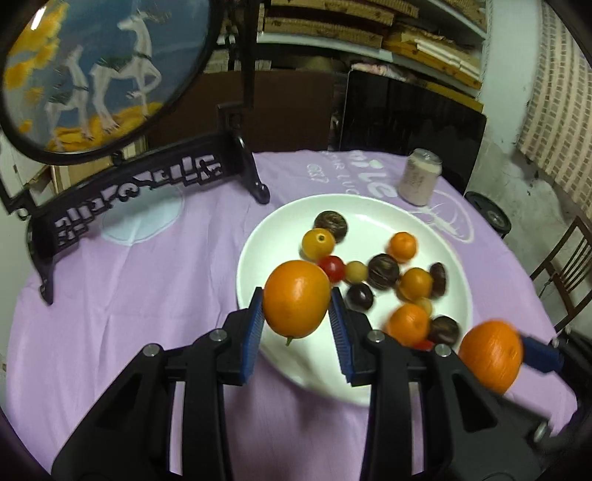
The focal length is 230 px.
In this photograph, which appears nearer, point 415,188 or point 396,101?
point 415,188

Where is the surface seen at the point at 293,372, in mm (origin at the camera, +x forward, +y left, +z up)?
(144, 1, -101)

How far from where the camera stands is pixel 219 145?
304 millimetres

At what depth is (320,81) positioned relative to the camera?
81.2 cm

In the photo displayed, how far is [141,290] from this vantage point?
0.209 m

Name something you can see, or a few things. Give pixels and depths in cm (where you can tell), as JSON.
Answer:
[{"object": "white plate", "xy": [258, 237], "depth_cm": 24.0}, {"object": "round painted deer panel", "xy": [117, 68]}, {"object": "purple cloth", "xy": [148, 296], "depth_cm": 20.5}, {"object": "pale can", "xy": [419, 176], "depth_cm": 33.4}, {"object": "red tomato", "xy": [332, 268], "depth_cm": 21.8}]

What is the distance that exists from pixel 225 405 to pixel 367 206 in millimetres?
288

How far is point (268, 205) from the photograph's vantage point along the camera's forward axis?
1.090 ft

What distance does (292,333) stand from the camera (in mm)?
101

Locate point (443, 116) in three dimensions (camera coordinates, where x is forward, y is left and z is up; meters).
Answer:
(0.866, -0.762, 0.609)

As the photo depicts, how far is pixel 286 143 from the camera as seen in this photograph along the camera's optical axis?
3.209ft

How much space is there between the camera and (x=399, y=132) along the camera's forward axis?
3.024ft

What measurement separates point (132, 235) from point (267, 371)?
0.257 metres

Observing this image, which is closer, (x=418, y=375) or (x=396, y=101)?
(x=418, y=375)

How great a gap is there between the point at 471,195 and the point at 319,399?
4.852ft

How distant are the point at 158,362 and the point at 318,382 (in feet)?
0.410

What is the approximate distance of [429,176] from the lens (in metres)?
0.327

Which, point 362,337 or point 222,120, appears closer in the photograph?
point 362,337
